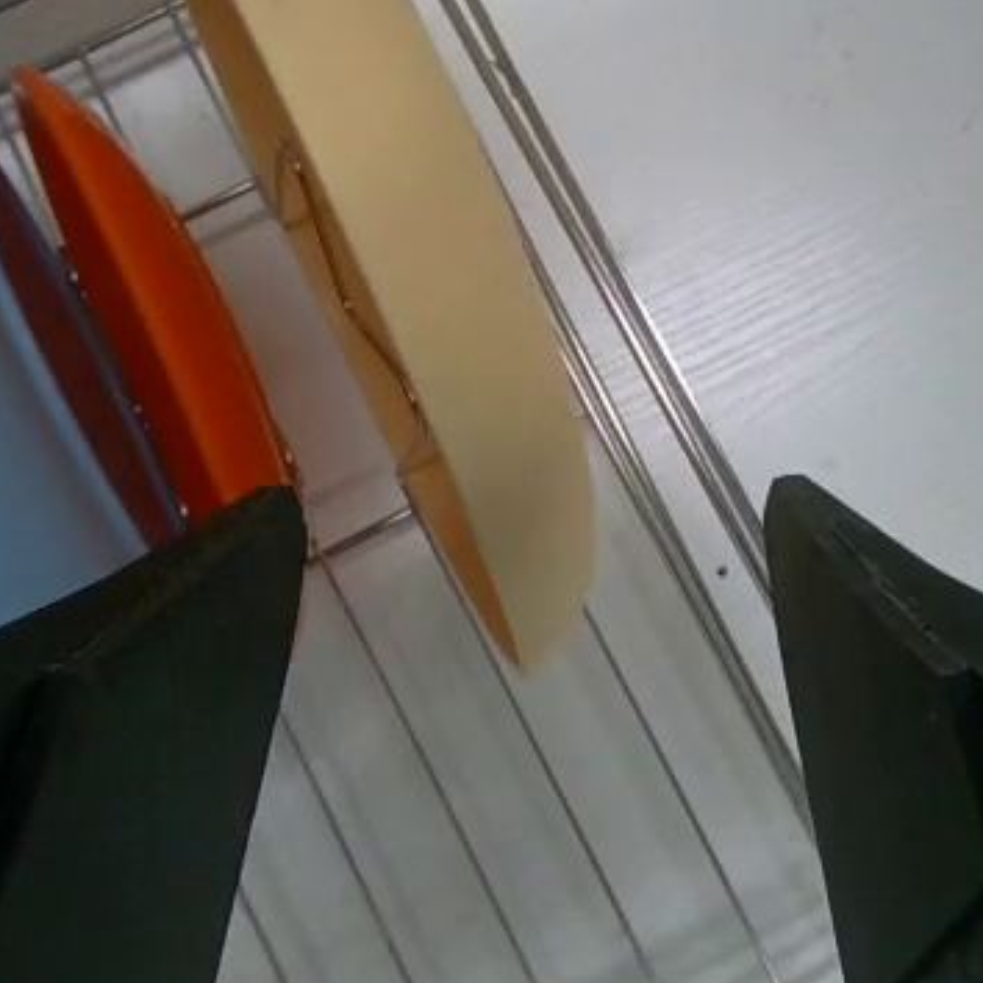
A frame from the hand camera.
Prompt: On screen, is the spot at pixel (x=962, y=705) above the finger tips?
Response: No

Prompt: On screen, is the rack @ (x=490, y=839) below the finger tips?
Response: Yes

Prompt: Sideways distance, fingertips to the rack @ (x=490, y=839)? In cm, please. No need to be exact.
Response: Left by 2cm

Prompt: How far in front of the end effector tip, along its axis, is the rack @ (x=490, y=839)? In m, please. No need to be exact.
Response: 0.02m

